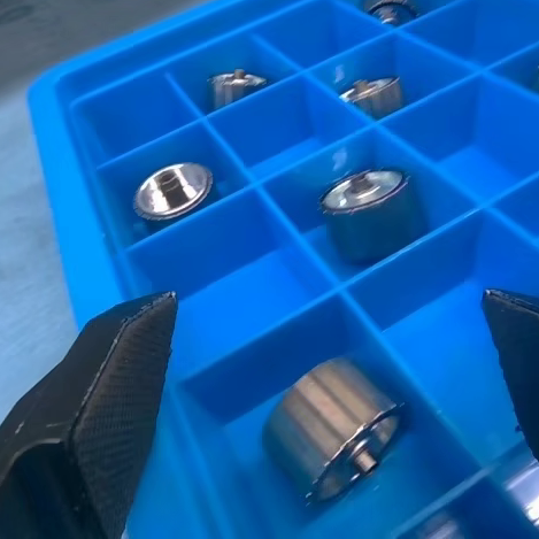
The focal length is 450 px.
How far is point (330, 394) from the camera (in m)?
0.116
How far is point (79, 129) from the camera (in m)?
0.201
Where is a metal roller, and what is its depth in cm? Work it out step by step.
Position in the image: (335, 429)
Endpoints: (283, 467), (378, 390)
Span in pixels = √((378 − 283)² + (467 − 390)²) = 122 px
Actual span ≈ 3.1 cm
Depth = focal length × actual span / span in pixels = 450 × 3.1 / 122 = 11.4 cm
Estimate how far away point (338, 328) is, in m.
0.138
